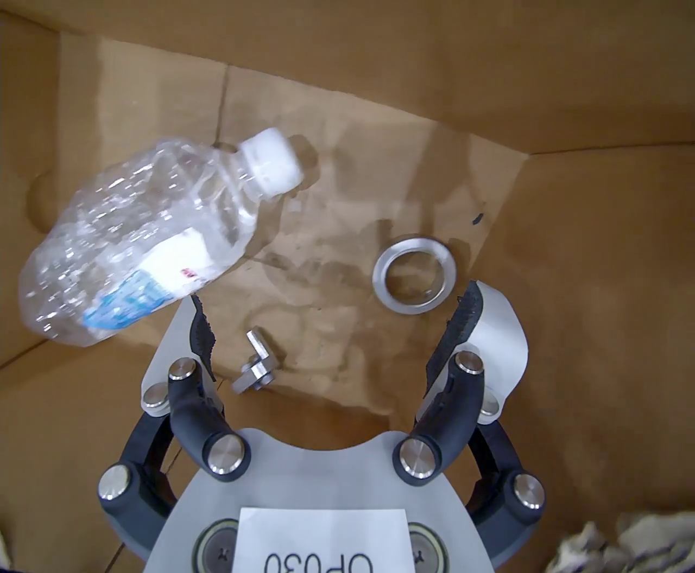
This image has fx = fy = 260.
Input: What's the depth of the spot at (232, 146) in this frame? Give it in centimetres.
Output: 49.9cm
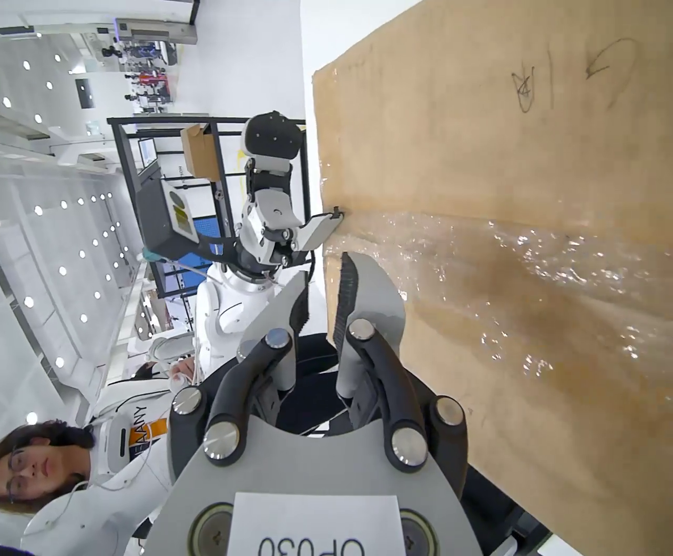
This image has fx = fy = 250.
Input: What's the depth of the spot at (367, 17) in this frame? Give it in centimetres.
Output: 31.3cm
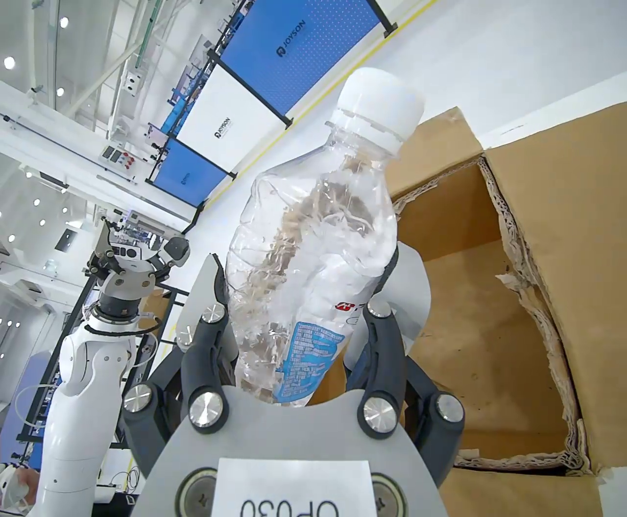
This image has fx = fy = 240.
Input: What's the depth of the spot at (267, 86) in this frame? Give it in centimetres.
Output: 270.1cm
